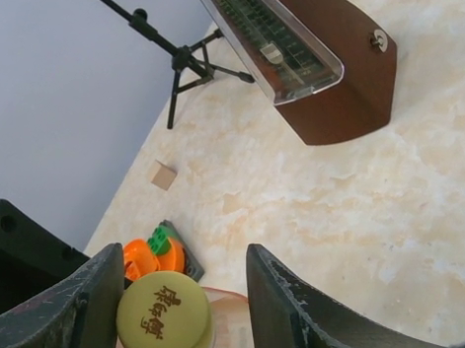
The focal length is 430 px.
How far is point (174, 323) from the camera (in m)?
0.126
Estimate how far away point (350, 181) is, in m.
0.383
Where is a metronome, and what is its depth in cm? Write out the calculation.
Location: (318, 53)
Edge pixels: (252, 72), (348, 1)
Size in pixels = √((348 − 252)² + (72 − 1)²) = 119 px
Actual size ≈ 10.2 cm
Distance = focal length × actual size ÷ size in pixels = 430 × 10.2 ÷ 119 = 36.9 cm
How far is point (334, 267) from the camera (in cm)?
35.7
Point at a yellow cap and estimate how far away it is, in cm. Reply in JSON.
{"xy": [164, 313], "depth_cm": 12.7}
